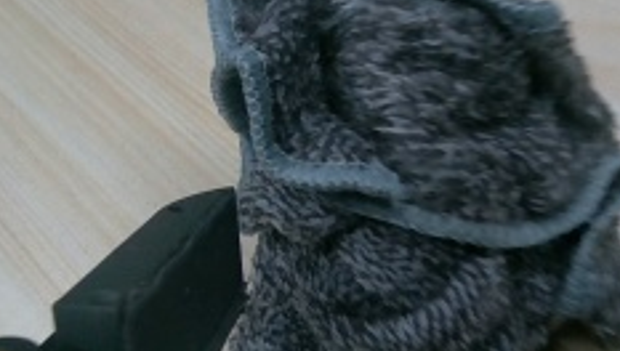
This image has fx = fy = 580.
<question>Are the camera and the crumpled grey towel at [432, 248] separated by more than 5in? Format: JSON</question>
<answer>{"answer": false}</answer>
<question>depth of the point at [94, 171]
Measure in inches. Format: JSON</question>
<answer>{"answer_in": 7.9}</answer>
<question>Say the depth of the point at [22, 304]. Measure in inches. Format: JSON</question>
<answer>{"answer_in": 7.1}</answer>
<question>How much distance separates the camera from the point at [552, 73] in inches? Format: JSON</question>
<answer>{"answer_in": 4.5}</answer>
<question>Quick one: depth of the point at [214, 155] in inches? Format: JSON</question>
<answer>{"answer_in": 7.6}</answer>
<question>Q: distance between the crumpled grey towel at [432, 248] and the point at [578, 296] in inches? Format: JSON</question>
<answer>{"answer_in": 1.1}</answer>
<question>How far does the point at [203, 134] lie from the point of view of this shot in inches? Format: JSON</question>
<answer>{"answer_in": 7.8}</answer>
